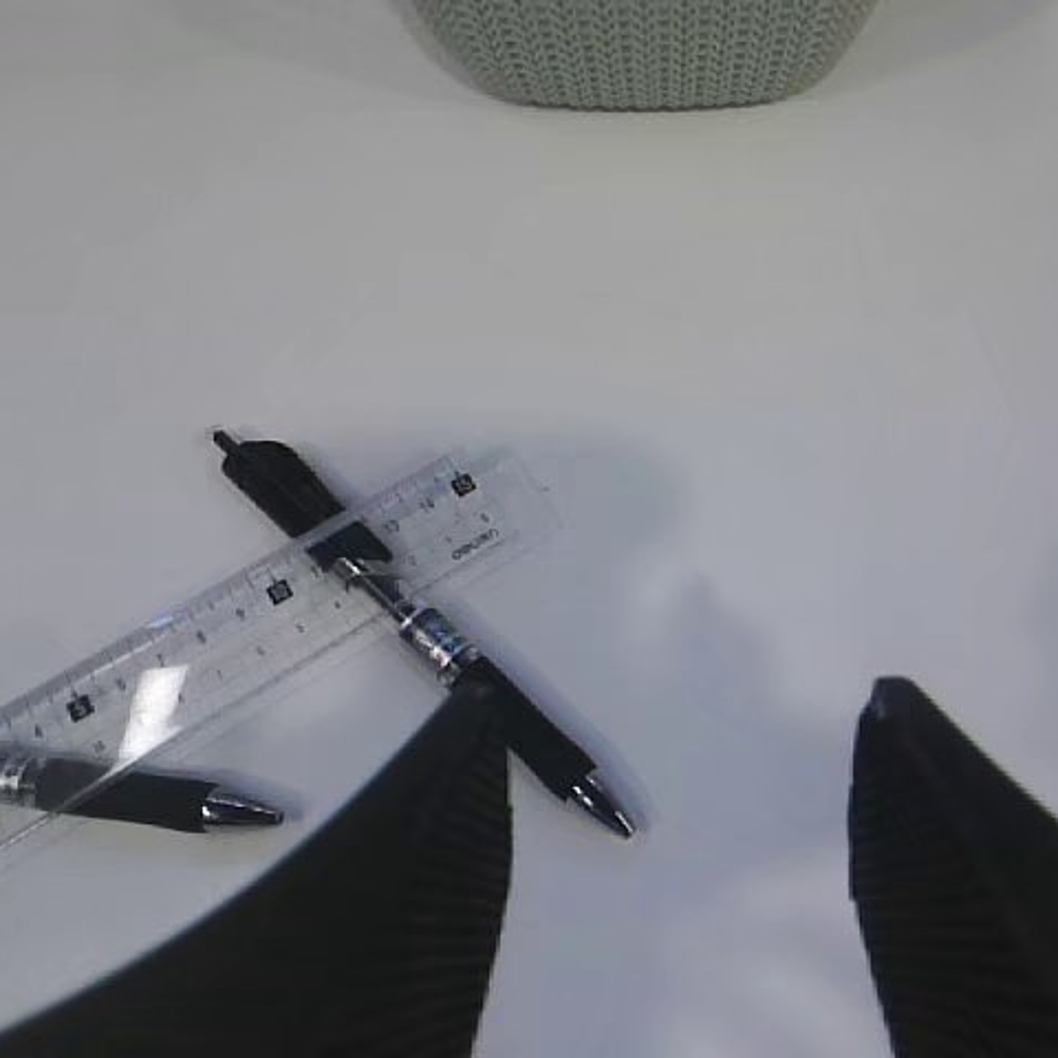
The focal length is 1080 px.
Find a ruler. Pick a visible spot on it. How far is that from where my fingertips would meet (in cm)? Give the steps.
Where the fingertips would meet: pixel (674, 713), depth: about 12.1 cm
Ruler: pixel (168, 684), depth: about 25.4 cm
Forward = object depth - fingertip depth = 25.4 - 12.1 = 13.3 cm
Right of the fingertips: about -11.9 cm
Down from the fingertips: about 2.1 cm
Distance = sqrt(forward^2 + right^2 + down^2) = sqrt(13.3^2 + (-11.9)^2 + 2.1^2) = 18.0 cm
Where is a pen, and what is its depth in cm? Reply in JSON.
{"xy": [12, 776], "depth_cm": 24.4}
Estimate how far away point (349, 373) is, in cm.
29.5
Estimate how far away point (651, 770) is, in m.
0.255
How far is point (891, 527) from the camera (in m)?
0.278
